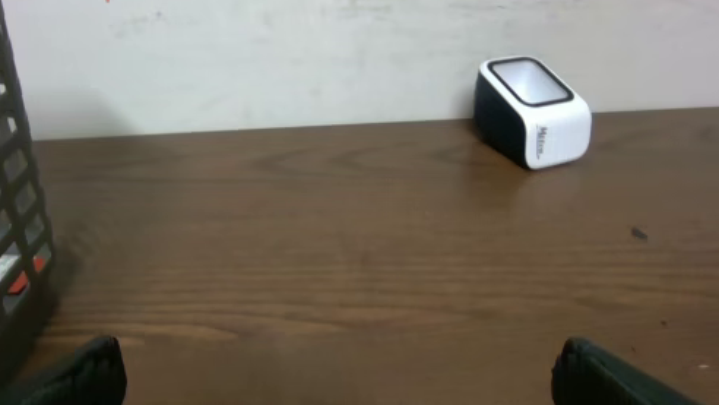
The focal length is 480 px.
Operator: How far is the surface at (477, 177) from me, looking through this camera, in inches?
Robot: 19.7 in
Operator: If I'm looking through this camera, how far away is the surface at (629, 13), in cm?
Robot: 58.1 cm
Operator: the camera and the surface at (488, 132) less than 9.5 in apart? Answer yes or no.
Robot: No
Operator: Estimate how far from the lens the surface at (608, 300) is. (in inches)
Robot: 13.7 in
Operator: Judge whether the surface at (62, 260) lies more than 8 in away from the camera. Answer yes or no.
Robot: Yes
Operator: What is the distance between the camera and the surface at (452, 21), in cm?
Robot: 56.4 cm
